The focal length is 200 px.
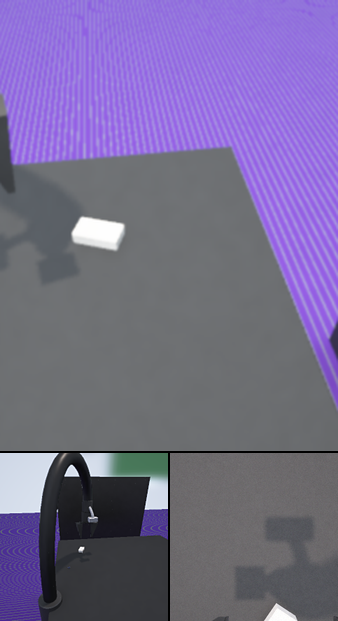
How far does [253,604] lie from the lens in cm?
24.5

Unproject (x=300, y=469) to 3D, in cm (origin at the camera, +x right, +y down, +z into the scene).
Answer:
(5.6, -8.1, 22.7)

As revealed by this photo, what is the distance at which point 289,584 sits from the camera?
0.792ft

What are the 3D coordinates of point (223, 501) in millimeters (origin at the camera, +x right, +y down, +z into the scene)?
(-37, -43, 233)

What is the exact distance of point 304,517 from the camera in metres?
0.233

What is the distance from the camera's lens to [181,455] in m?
0.228

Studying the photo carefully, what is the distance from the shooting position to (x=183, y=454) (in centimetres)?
22.8

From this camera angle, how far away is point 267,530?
0.235m

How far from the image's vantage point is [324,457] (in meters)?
0.226

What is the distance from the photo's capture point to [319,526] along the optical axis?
9.20 inches

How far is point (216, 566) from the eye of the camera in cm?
24.1
